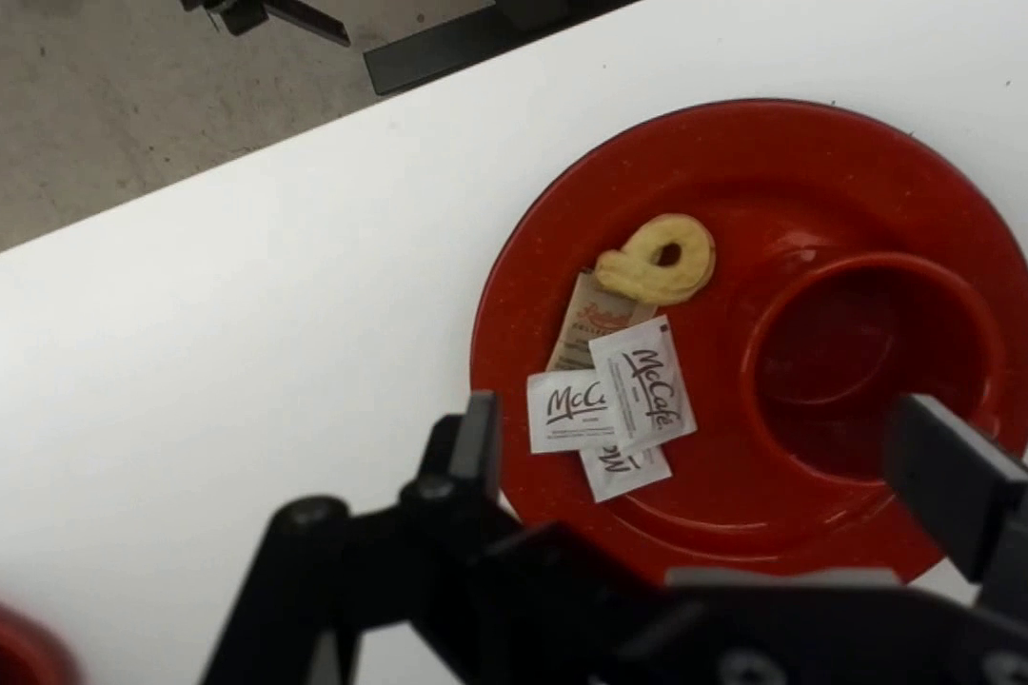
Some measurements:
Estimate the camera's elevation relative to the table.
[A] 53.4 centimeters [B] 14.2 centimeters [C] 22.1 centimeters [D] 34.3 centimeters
[D]
